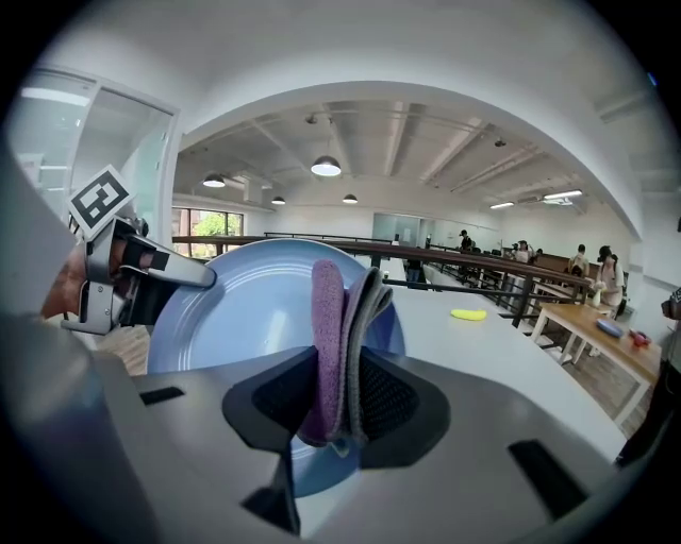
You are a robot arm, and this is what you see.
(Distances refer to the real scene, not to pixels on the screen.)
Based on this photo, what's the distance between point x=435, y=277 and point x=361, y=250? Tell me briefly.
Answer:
Roughly 456 cm in a straight line.
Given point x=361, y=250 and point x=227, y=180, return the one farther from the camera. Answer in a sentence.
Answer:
That would be point x=227, y=180.
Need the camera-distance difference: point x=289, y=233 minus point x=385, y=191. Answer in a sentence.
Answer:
It's 93 cm deeper.
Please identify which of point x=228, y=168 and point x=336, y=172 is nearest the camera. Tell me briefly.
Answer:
Closer: point x=336, y=172
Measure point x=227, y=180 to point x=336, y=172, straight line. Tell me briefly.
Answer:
Looks like 364 cm.
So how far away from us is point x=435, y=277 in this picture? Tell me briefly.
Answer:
459 cm, roughly.
